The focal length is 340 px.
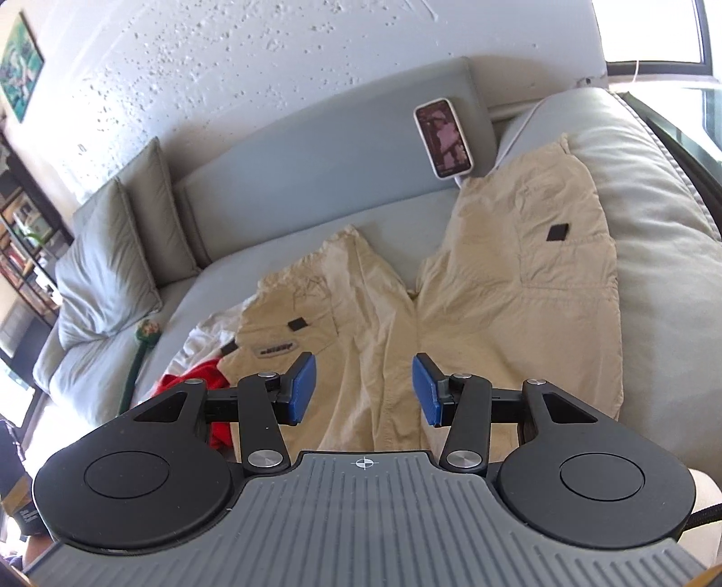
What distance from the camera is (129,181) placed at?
0.853 metres

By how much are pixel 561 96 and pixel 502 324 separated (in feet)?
1.707

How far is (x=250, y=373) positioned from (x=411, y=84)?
616 mm

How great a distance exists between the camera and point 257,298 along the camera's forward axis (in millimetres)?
621

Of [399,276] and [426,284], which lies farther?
[399,276]

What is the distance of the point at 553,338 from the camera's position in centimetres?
31.3

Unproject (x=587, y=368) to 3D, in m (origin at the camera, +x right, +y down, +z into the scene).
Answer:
(0.209, 0.077, 0.265)

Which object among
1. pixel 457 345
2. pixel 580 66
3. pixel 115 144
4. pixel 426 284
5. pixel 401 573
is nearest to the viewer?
pixel 401 573

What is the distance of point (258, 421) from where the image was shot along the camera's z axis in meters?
0.073

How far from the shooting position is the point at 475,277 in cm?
42.3

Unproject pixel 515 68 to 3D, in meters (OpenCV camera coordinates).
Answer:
(0.337, -0.505, 0.595)

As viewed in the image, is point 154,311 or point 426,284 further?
point 154,311

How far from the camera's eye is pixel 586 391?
254 millimetres

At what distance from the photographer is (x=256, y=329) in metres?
0.505

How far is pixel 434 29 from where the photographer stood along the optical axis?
1.885 feet

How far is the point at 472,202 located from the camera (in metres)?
0.540

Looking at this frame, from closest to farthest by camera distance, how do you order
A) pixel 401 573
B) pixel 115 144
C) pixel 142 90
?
pixel 401 573 → pixel 142 90 → pixel 115 144

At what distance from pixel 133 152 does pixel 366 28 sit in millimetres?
943

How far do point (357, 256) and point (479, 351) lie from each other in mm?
301

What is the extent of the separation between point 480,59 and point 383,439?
0.770m

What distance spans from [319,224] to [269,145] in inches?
9.60

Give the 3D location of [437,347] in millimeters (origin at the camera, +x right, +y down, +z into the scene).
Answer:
(81, 69, 389)

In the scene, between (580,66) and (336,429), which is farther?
(580,66)
